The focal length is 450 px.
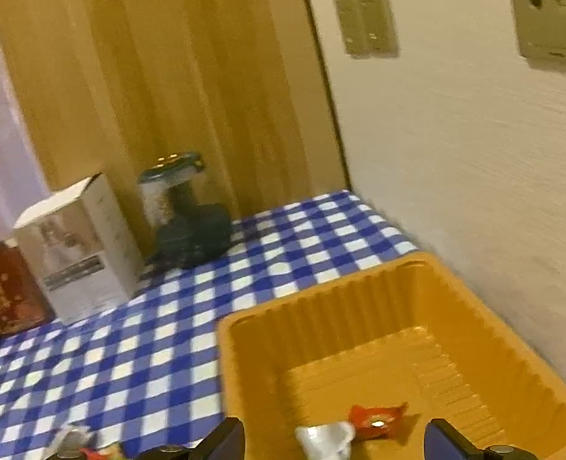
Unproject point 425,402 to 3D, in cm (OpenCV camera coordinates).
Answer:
(11.5, 13.7, 33.9)

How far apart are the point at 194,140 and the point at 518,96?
572 mm

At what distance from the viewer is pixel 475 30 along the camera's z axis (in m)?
0.314

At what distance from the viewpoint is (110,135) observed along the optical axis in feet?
2.400

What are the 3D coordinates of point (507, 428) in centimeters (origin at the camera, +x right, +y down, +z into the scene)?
(16.2, 14.0, 28.2)

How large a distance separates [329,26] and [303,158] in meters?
0.243

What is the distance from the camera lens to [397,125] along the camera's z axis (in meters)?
0.544

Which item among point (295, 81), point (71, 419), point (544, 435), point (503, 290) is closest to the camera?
point (544, 435)

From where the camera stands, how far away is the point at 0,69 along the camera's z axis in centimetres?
136.5

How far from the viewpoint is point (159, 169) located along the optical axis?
66.9 cm

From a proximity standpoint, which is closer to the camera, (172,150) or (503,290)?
(503,290)

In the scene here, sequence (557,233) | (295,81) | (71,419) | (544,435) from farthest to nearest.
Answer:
(295,81)
(71,419)
(557,233)
(544,435)

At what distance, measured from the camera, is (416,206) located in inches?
22.07

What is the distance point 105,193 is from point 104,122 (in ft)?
0.404

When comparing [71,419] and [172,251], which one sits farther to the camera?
[172,251]

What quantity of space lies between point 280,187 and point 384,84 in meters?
0.328

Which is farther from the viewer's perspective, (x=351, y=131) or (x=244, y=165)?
(x=244, y=165)

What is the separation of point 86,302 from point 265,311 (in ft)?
1.262

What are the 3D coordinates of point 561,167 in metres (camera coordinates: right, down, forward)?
(0.183, -0.050, 0.268)

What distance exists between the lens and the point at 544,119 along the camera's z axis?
27.0 centimetres

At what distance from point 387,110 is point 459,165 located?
172mm

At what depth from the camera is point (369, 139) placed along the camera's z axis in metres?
0.663

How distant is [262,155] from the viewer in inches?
31.42
